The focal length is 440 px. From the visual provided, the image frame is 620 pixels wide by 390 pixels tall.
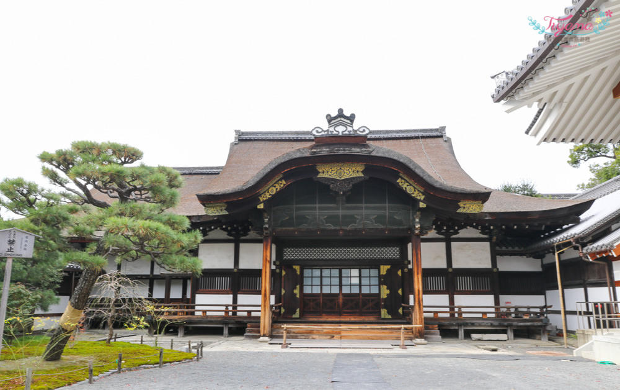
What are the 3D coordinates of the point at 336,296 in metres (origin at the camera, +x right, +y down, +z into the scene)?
(0.89, 3.34, 14.37)

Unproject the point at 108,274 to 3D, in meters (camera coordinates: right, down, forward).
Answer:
(-4.12, 1.62, 8.88)

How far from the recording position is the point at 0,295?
9.33 meters

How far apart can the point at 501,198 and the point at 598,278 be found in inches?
155

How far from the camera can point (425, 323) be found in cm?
1265

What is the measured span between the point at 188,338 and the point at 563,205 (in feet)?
39.3

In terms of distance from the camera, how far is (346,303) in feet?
46.8

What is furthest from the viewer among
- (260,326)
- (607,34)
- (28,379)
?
(260,326)

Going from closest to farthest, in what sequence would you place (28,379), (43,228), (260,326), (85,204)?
(28,379) < (43,228) < (85,204) < (260,326)

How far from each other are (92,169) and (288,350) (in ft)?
20.1

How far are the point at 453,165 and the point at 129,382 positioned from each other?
13.8 m

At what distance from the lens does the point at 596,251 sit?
32.9 feet

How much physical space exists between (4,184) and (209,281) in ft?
25.1

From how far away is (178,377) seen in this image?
7109 mm

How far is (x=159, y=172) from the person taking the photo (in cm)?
871

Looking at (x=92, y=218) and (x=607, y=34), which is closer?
(x=607, y=34)

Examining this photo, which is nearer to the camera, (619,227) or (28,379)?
(28,379)

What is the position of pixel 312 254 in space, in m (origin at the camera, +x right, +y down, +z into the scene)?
(0.09, 1.97, 14.36)

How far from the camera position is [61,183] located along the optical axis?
8.32m

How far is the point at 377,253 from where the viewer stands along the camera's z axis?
1423cm

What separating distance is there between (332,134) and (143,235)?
5.95 m

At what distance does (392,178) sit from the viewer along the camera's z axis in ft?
39.4

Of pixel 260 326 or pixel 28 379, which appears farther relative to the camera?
pixel 260 326
